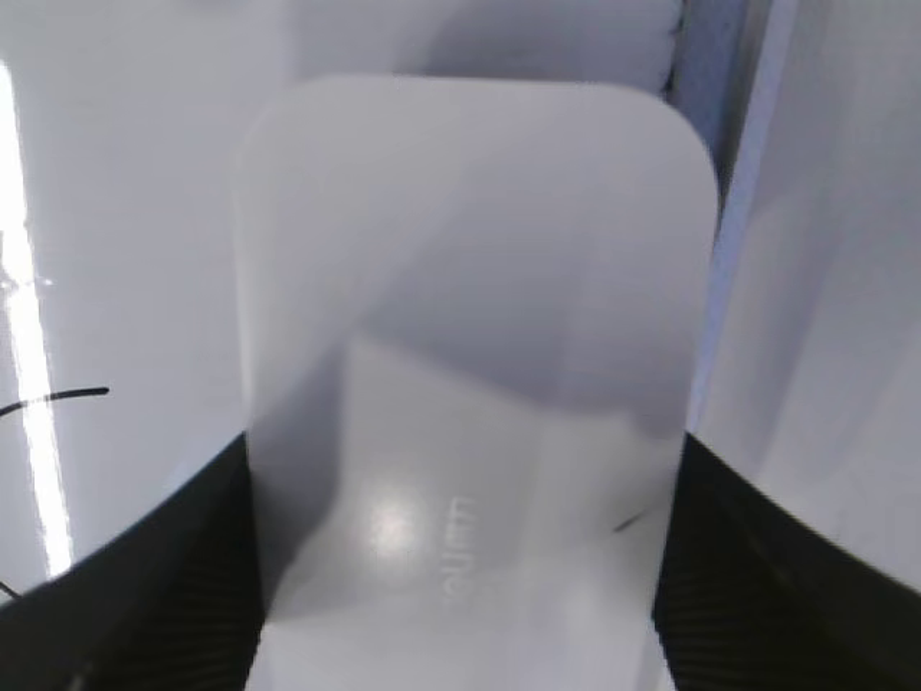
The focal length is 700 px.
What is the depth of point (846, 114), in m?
0.129
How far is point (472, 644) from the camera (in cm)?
10.7
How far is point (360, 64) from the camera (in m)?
0.124
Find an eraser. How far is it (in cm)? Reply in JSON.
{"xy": [475, 362], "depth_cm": 9.4}
